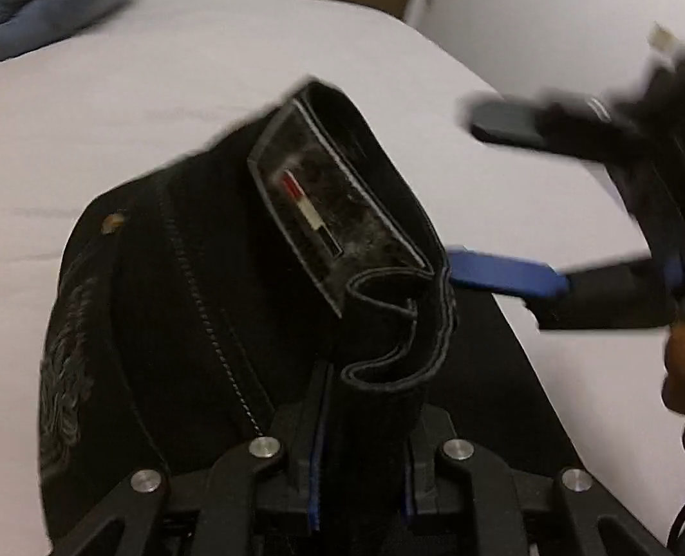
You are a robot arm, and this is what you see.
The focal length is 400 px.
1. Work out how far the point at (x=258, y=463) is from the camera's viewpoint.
About 7.2 cm from the camera.
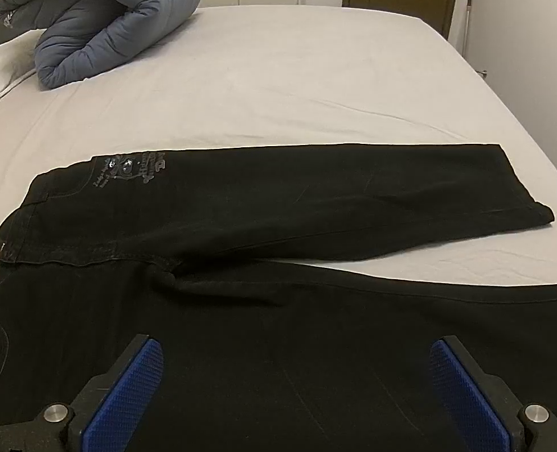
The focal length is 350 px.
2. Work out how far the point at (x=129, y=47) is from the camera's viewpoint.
About 87.9 cm from the camera.
